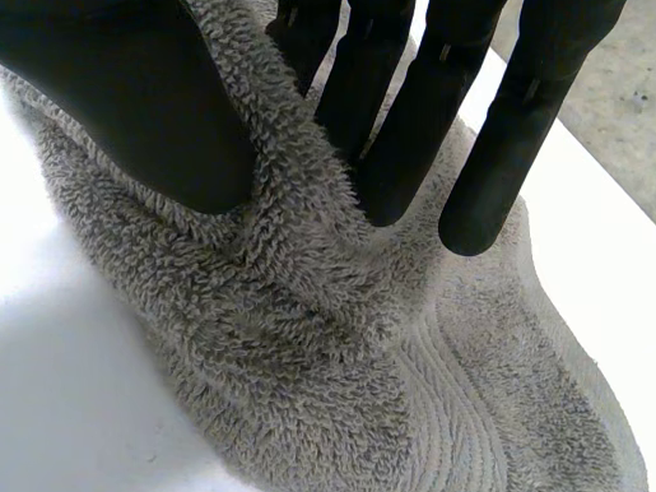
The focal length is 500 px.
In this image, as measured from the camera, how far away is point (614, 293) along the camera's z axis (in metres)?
0.360

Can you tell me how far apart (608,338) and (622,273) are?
0.112m

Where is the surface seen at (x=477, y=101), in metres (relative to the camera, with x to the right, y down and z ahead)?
(0.132, -0.128, 0.445)

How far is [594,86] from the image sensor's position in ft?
1.892

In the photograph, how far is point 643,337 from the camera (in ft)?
1.130

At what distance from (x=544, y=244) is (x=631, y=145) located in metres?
0.324

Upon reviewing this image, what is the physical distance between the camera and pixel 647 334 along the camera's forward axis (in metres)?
0.351

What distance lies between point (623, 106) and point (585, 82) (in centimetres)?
5.0

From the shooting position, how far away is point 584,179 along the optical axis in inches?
19.76

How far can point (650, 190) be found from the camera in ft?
1.866

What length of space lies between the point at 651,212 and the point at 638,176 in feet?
0.141

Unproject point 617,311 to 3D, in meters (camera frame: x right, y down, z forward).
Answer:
(0.195, 0.044, 0.342)

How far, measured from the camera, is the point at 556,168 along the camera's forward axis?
46.4 centimetres

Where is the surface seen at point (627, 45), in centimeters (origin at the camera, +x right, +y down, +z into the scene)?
(32.6, -21.9, 54.8)

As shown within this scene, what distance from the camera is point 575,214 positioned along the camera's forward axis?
1.359 feet

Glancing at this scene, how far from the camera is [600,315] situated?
1.061ft
